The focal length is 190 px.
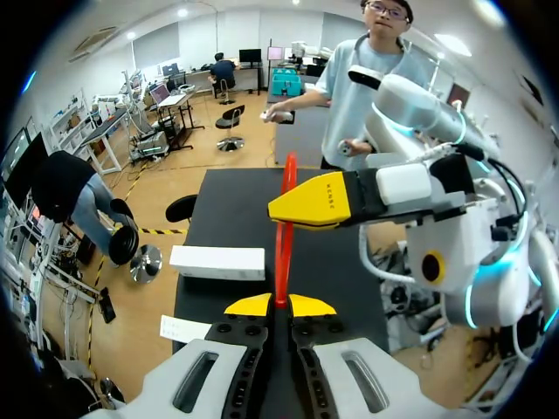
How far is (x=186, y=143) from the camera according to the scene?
7.797 feet

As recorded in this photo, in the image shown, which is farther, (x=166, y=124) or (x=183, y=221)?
(x=166, y=124)

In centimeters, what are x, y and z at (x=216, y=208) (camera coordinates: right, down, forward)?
(-27.3, -3.2, 71.4)

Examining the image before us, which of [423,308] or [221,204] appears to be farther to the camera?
[423,308]

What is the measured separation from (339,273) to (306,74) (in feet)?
11.778

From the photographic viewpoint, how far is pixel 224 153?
225.3 cm

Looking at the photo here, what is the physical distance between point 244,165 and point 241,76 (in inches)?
122.40

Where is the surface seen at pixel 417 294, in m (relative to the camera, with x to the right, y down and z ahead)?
(0.968, 0.567, 0.991)

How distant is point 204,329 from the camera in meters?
0.357

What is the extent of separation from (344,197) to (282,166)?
209.0cm

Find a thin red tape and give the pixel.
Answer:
[284, 236]

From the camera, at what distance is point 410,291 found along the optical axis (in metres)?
0.916

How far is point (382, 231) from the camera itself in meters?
1.666

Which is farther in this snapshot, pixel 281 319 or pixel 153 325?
pixel 153 325

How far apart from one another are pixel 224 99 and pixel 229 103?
14.98 inches

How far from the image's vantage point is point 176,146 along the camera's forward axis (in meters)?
2.230

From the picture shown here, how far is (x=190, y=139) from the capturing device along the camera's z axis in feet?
8.027

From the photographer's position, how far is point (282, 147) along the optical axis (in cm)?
187.7
